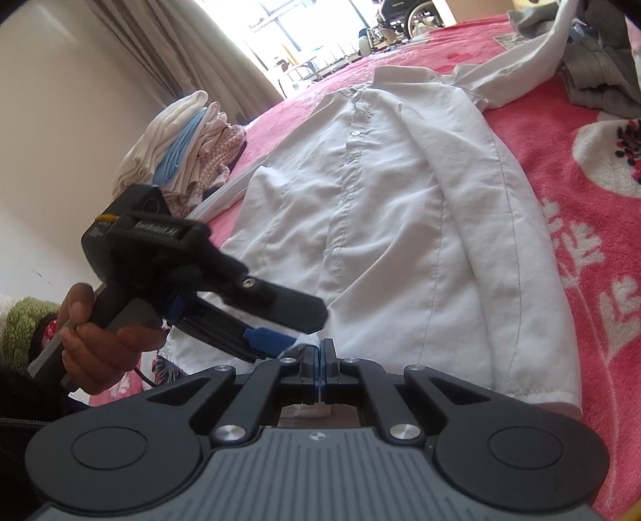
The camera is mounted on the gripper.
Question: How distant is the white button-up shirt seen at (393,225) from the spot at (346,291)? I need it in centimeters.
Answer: 6.8 cm

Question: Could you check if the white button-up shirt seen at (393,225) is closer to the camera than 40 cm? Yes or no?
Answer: Yes

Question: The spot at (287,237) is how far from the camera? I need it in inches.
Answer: 12.6 in

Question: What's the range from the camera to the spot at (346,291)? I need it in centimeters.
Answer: 22.5 cm

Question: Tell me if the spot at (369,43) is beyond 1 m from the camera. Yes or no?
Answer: Yes

